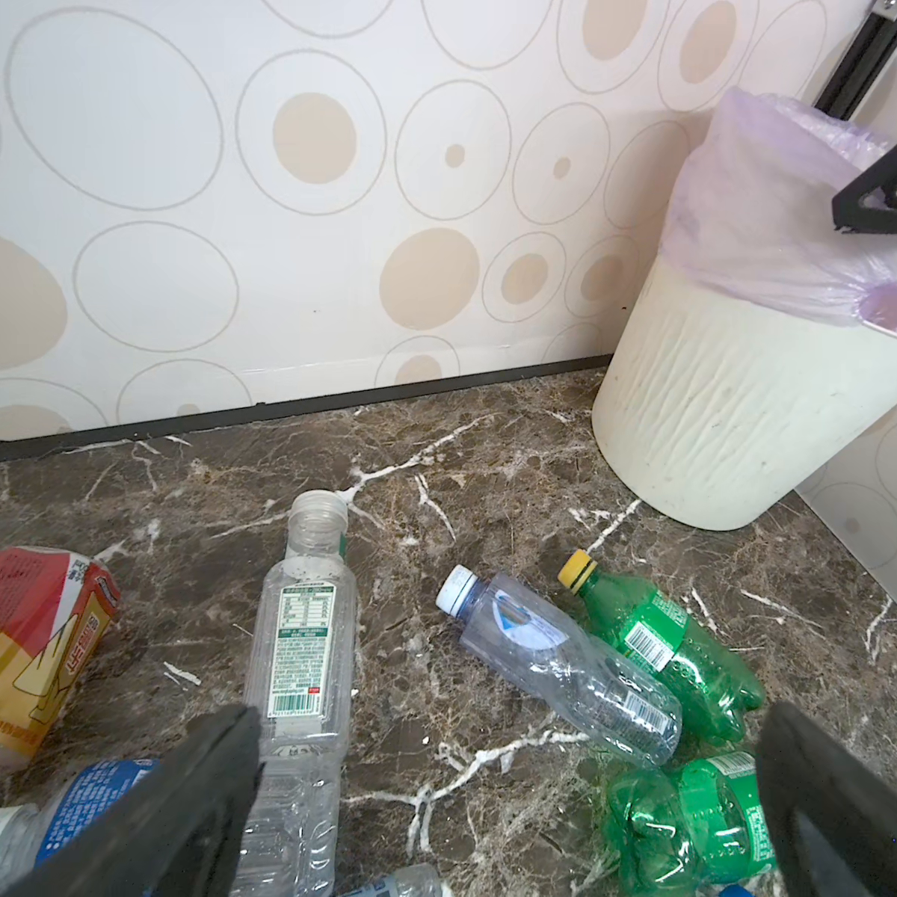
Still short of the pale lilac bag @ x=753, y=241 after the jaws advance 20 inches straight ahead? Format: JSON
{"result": false}
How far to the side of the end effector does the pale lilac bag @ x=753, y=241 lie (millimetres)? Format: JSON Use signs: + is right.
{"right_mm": 183}
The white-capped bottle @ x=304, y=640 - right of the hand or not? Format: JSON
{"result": false}
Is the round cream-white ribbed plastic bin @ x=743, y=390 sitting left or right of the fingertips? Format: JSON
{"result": "right"}
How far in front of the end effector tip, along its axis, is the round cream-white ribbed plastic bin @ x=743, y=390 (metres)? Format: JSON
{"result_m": 0.316}
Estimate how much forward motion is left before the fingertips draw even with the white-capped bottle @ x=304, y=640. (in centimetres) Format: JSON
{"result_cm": 15.1}
